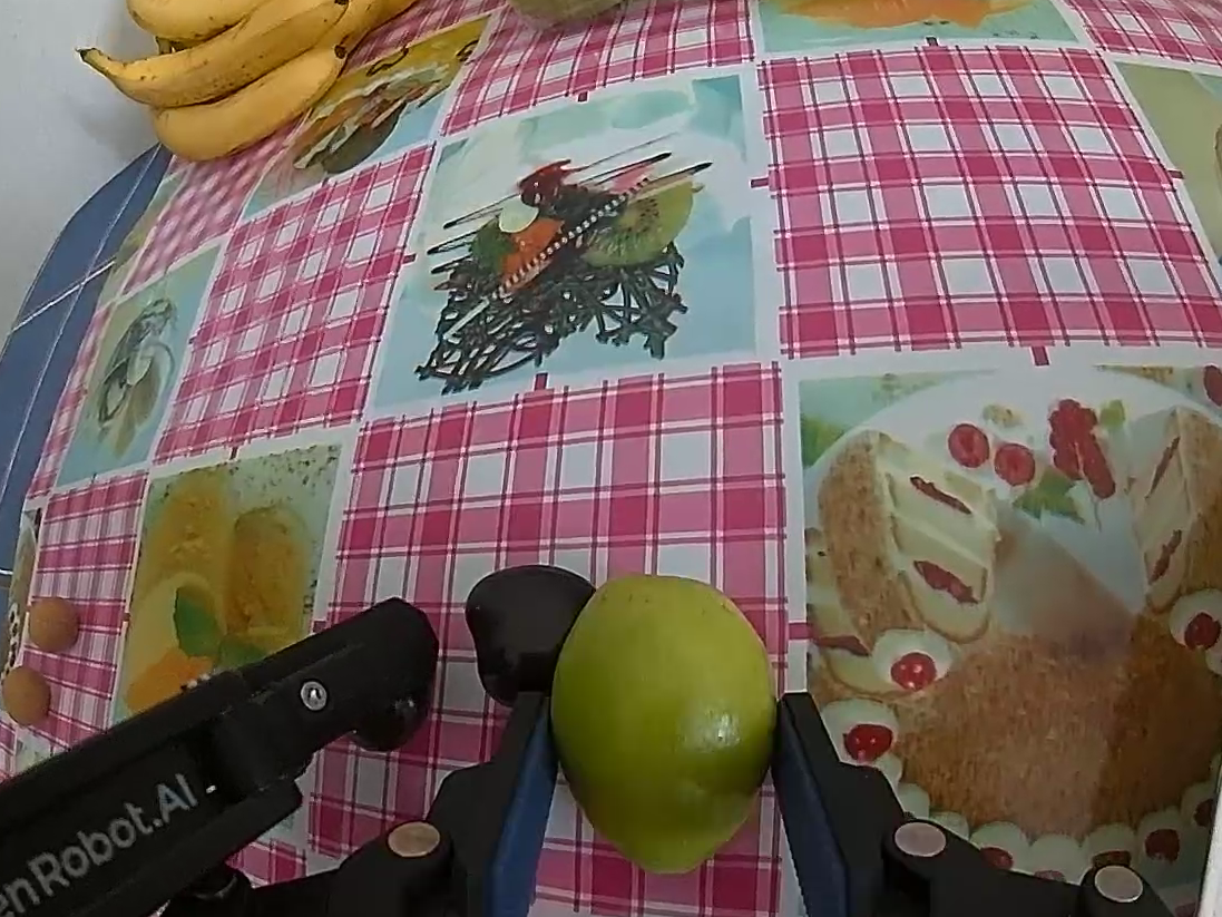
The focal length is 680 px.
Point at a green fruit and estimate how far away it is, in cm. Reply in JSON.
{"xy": [663, 704], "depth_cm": 10.3}
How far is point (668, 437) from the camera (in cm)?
15.8
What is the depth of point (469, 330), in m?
0.189
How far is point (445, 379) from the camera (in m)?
0.186
